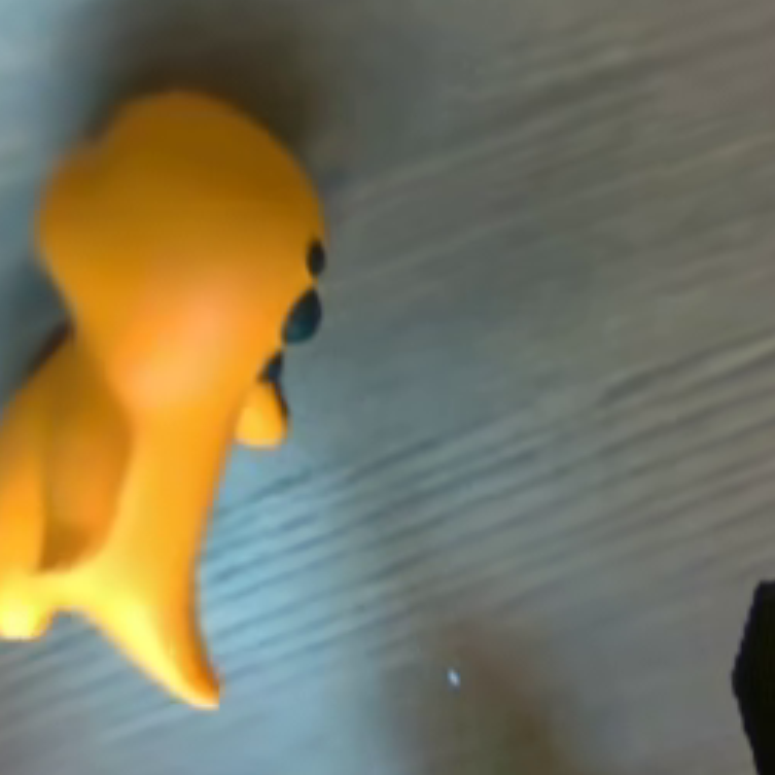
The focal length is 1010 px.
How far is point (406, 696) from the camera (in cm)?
33.6
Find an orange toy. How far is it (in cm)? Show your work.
Pixel: (146, 384)
Opposite edges: (95, 625), (211, 97)
Size in the image = √((211 - 95)² + (625 - 97)²) = 541 px
Physical size ≈ 12.5 cm
Depth = focal length × physical size / size in the image = 1010 × 12.5 / 541 = 23.3 cm
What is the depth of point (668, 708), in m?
0.347
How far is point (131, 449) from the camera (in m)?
0.224
